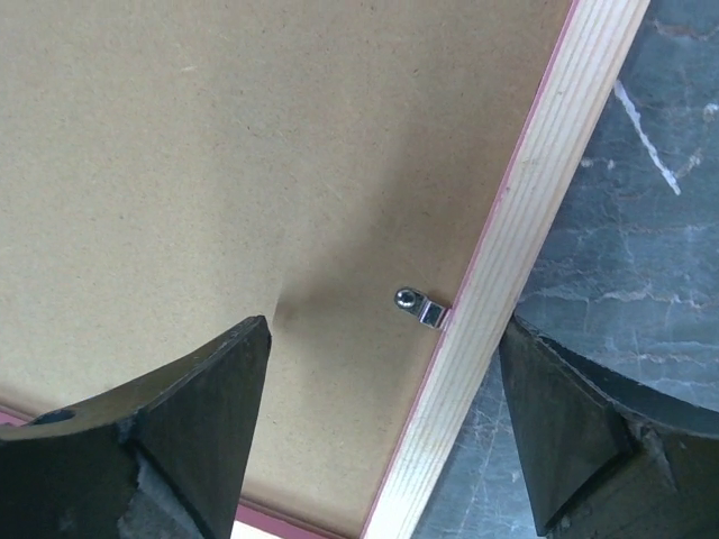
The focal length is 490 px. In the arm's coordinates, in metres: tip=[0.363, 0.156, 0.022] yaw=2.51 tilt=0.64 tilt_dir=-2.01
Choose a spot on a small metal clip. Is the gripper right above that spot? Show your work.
Small metal clip: at (411, 300)
Spot straight below the gripper: (387, 312)
Offset right in the image ≈ 0.008 m
Offset up in the image ≈ 0.005 m
Image right, in the arm's axes = (cos(yaw), sin(yaw)) = (cos(2.51), sin(2.51)) = (-0.807, 0.590)
Image up, in the arm's axes = (-sin(yaw), cos(yaw)) = (-0.590, -0.807)
Move = offset right × image right + offset up × image up = 0.008 × (-0.807, 0.590) + 0.005 × (-0.590, -0.807) = (-0.009, 0.001) m
Goal = tip + move = (0.363, 0.156) + (-0.009, 0.001) = (0.354, 0.157) m
Distance to move = √((-0.009)² + 0.001²) = 0.009 m
Lined up (within 0.02 m)? 0.009 < 0.02, so yes
